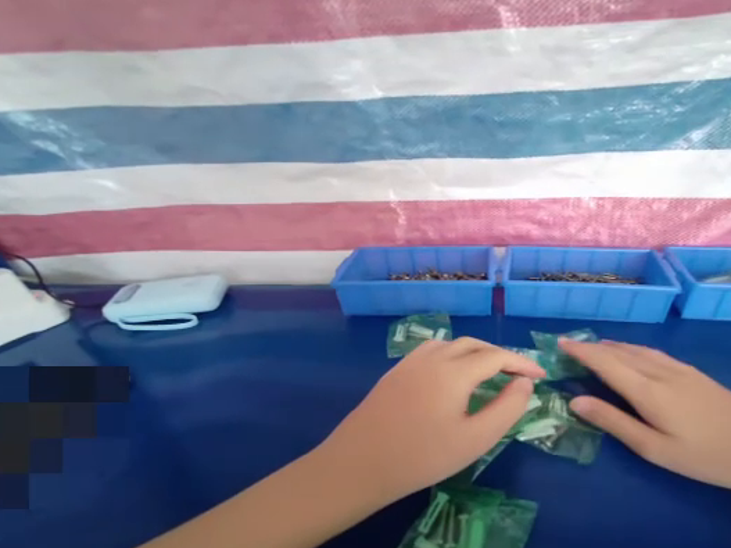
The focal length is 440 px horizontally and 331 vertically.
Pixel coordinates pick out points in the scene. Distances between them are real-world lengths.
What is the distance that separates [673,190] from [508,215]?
0.532ft

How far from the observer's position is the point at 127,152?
0.51m

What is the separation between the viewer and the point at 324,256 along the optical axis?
53.5 cm

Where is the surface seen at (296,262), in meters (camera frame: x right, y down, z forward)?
(-0.076, -0.017, 0.547)

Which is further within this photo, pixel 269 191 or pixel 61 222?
pixel 61 222

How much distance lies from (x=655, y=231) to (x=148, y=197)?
545mm

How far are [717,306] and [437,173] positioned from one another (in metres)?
0.31

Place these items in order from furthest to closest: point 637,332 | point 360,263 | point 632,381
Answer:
1. point 360,263
2. point 637,332
3. point 632,381

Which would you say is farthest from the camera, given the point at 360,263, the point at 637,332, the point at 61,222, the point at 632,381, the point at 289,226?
the point at 61,222

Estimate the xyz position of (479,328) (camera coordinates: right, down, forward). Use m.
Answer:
(0.108, 0.068, 0.396)

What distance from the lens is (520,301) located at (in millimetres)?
365

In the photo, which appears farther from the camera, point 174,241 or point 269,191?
point 174,241

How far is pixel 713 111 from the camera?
33.6cm

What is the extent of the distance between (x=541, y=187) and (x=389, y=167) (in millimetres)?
158

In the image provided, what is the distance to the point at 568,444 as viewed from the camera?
0.785 ft

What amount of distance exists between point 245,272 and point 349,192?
0.620 feet

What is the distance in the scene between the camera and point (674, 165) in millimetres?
366

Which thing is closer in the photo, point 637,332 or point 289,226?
point 637,332

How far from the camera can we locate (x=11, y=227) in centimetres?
59.0

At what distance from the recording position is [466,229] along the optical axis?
18.49 inches

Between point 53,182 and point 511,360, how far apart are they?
53.9 cm

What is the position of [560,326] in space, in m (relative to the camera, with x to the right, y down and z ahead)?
(0.184, 0.066, 0.384)

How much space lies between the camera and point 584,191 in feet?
1.33
